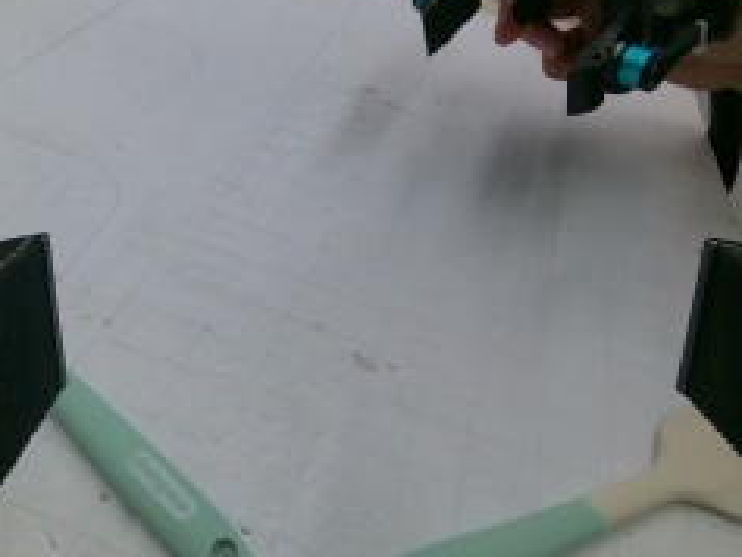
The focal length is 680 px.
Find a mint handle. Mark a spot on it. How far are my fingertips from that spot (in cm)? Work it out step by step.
Where the fingertips would meet: pixel (361, 276), depth ≈ 11.4 cm
Mint handle: pixel (158, 492), depth ≈ 18.4 cm
Forward = object depth - fingertip depth = 18.4 - 11.4 = 7.0 cm
Right of the fingertips ≈ -4.9 cm
Down from the fingertips ≈ 6.3 cm
Total distance = sqrt(forward^2 + right^2 + down^2) = sqrt(7.0^2 + (-4.9)^2 + 6.3^2) = 10.6 cm
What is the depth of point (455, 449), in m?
0.220
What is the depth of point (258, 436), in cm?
21.1
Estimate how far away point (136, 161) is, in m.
0.305
